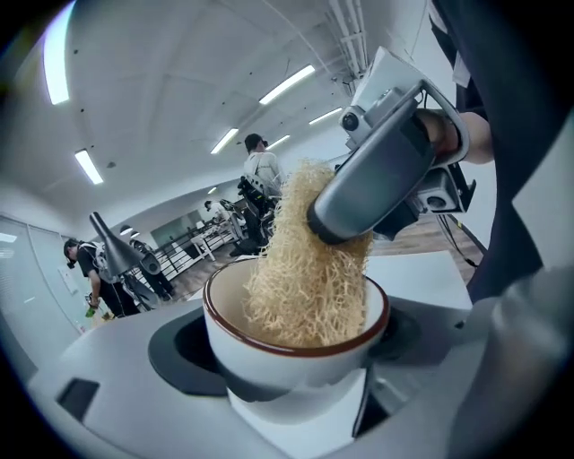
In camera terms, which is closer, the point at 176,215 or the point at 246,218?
the point at 246,218

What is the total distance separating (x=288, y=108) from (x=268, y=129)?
1.260m

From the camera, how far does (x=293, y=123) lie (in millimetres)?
4763

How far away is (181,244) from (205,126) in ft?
12.393

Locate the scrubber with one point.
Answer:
(308, 268)

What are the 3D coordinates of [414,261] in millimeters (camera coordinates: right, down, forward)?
(330, 88, 278)

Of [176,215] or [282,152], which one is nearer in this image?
[176,215]

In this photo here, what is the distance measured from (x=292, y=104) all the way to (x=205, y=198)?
14.658 ft

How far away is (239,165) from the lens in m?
5.167

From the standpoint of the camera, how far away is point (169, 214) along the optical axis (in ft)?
12.128

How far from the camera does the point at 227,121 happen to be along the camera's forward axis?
3.201 metres

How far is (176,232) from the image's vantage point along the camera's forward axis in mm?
3874

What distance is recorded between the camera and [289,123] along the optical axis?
470.4 cm

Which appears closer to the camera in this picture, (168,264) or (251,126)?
(168,264)

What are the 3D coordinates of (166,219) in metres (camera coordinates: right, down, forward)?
(-4.153, -0.305, 3.642)

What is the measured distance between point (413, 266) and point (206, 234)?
427.5 centimetres

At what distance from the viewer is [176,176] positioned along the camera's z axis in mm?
3458

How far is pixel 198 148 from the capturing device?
371.1 cm

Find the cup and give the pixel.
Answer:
(268, 359)
